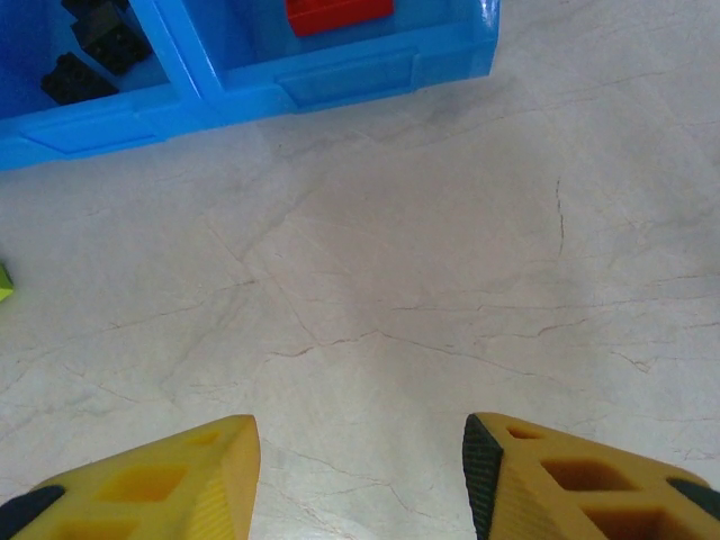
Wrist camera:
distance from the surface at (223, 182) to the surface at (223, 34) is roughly 88 mm
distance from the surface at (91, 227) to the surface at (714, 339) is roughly 381 mm
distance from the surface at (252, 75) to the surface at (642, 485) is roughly 232 mm
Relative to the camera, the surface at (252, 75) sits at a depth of 228 mm.
